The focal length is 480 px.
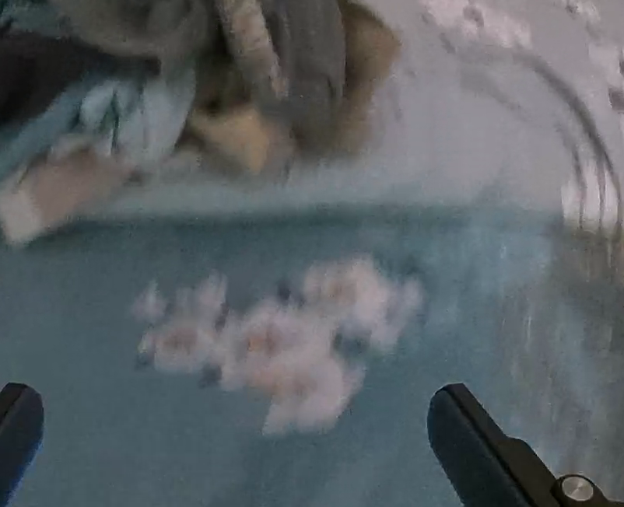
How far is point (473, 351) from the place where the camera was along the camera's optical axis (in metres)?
0.349

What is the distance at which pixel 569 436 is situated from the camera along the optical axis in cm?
29.7

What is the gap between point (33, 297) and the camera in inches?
14.63

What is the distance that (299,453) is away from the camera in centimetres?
29.7

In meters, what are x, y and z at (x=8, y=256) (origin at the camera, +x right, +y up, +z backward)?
(-0.295, -0.004, -0.400)

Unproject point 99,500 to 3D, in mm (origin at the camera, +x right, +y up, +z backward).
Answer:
(-134, -166, -263)

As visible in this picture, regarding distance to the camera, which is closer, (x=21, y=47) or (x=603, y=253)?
(x=21, y=47)

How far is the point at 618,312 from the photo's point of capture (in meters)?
0.368

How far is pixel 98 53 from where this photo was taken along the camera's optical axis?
358 millimetres

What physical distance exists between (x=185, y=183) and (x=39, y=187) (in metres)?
0.142

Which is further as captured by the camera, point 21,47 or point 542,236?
point 542,236

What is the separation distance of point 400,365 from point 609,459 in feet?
0.609

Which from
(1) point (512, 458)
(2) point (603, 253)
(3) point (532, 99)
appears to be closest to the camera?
(1) point (512, 458)

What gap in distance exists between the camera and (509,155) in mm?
449

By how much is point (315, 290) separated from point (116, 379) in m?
0.172

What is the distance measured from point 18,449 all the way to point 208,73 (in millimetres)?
390

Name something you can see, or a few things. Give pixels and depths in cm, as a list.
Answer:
- folded light quilt (506, 92): 51.0 cm

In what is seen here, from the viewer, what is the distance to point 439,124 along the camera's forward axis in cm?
46.5
